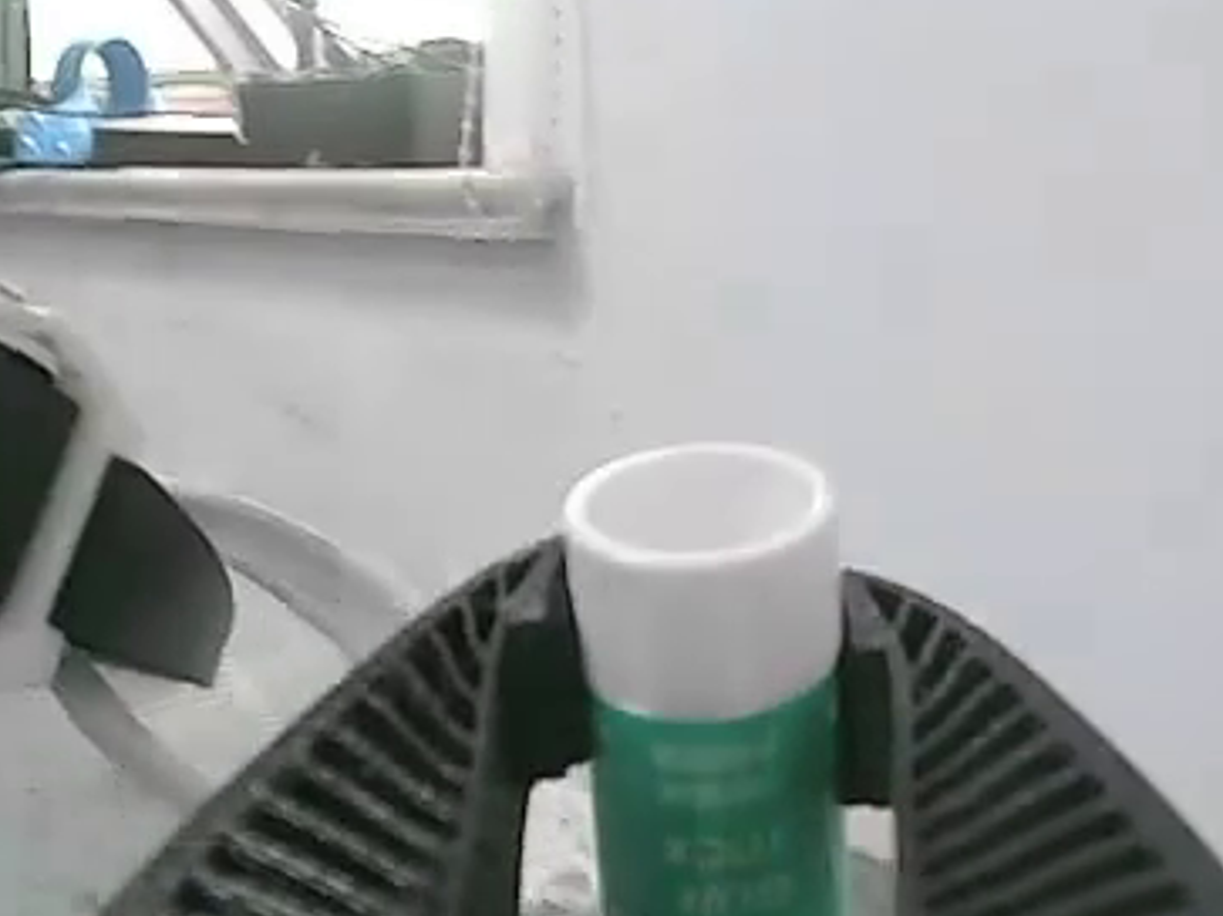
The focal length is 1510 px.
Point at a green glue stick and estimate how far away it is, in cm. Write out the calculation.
Position in the image: (695, 752)
Edge pixels: (594, 766), (836, 763)
Size in pixels = √((836 − 594)² + (766 − 763)²) = 242 px
Actual size ≈ 1.9 cm
Depth = focal length × actual size ÷ size in pixels = 1510 × 1.9 ÷ 242 = 11.9 cm
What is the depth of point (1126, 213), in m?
0.587
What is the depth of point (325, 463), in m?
0.935
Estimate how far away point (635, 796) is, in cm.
12.0
